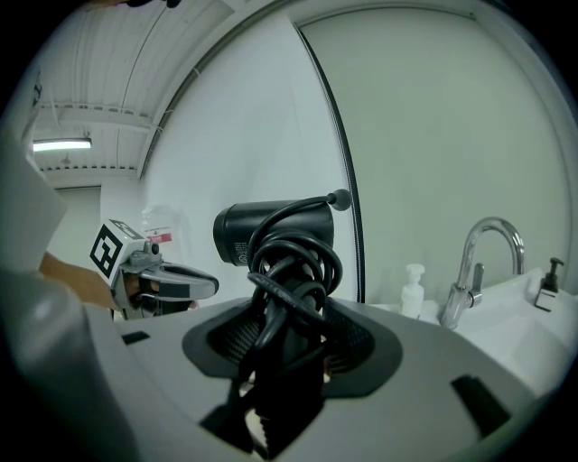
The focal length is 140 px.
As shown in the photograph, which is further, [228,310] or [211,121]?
[211,121]

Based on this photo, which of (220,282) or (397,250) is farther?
(220,282)

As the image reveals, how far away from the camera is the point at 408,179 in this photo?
35.7 centimetres

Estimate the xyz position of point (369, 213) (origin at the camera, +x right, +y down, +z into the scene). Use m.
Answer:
(0.269, -0.058, 0.429)

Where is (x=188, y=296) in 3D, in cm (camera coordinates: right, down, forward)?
(-13.6, 8.7, 14.5)

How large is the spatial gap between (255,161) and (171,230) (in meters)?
0.870

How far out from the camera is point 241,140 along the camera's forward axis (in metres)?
0.486

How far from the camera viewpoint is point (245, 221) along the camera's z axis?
122 mm

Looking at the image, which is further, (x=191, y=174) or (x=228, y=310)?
(x=191, y=174)

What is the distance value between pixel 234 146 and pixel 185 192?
55.7 cm

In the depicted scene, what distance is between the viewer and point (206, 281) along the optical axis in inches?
6.40

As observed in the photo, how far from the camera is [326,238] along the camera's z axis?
0.118 meters

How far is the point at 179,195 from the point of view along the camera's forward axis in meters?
0.846

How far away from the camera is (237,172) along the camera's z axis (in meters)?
0.507

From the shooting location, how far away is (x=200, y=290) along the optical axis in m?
0.155

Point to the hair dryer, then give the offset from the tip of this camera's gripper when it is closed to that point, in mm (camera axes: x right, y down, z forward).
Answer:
(272, 230), offset (-9, -53, 8)

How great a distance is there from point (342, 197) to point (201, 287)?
20.3cm

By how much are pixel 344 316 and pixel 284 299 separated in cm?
4.2
